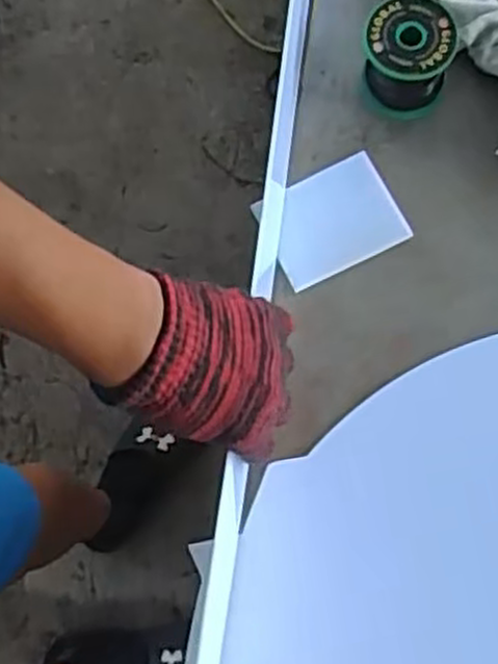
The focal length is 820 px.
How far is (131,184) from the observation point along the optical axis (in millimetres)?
1460

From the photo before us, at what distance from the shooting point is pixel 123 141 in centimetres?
149.3

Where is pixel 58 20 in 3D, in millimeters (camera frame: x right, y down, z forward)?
(-360, -598, 1594)

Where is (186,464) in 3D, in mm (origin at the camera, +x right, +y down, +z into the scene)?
(-93, 205, 1303)

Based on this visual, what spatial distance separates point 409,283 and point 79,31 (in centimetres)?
119.6

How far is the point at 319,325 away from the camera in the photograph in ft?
2.037

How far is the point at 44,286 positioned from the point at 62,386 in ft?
3.396

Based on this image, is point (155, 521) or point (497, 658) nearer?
point (497, 658)

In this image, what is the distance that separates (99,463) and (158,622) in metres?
0.267

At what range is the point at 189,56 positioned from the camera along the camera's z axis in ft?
5.066

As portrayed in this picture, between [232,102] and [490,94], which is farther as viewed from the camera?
[232,102]

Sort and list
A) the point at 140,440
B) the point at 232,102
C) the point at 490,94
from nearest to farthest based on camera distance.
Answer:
the point at 490,94, the point at 140,440, the point at 232,102

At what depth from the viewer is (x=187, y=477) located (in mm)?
1306

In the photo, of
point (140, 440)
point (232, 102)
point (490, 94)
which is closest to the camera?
point (490, 94)

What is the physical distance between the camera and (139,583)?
1319 mm

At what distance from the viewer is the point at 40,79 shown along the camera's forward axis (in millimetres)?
1528

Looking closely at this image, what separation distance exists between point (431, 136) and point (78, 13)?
3.768ft

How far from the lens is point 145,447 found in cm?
131.3

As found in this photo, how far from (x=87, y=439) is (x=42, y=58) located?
70.7cm

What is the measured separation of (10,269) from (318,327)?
0.932 feet

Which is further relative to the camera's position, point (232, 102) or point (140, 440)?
point (232, 102)

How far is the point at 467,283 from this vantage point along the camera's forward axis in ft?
2.004

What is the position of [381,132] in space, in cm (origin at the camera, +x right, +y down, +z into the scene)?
(10.7, -16.1, 64.8)
